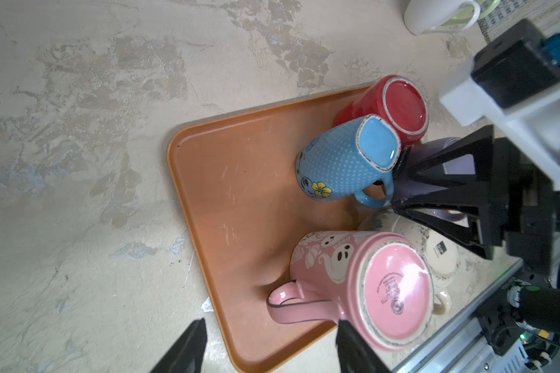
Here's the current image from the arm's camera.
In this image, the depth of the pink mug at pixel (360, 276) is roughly 6.4 inches.
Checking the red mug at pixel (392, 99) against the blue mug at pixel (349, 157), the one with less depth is the blue mug.
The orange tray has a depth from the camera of 10.4 inches.
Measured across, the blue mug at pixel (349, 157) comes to 4.3 inches.
